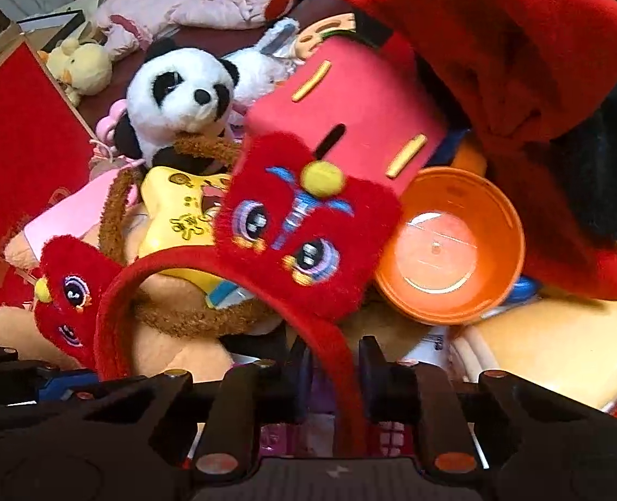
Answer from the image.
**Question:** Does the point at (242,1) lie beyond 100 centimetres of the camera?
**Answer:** nope

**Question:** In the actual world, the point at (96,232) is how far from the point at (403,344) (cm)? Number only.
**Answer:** 20.3

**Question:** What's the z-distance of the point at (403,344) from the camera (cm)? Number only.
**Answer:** 20.9

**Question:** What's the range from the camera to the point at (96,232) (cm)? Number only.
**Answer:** 24.5

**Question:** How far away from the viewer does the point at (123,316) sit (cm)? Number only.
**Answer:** 19.0

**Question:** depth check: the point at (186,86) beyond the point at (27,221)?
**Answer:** nope

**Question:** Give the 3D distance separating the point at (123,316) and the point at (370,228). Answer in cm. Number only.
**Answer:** 13.3

